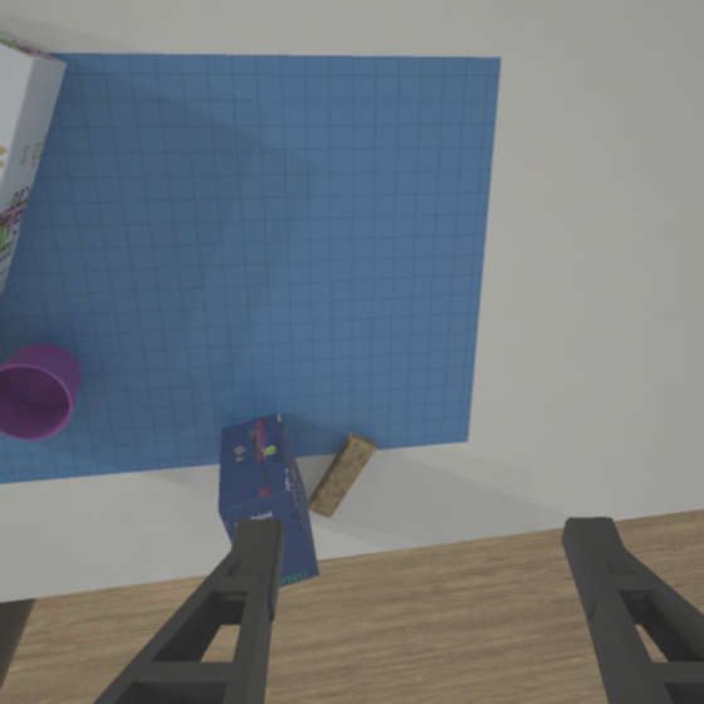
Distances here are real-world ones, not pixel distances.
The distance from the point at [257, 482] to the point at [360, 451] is 96 mm.
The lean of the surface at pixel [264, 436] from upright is 0°.
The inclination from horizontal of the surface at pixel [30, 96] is 89°.
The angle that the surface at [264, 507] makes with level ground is 1°.
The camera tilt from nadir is 25°.
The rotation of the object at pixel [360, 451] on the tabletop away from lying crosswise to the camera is 59°.
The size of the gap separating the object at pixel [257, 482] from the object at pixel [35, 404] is 86 mm.
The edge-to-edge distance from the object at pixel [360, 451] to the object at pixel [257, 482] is 7 mm.
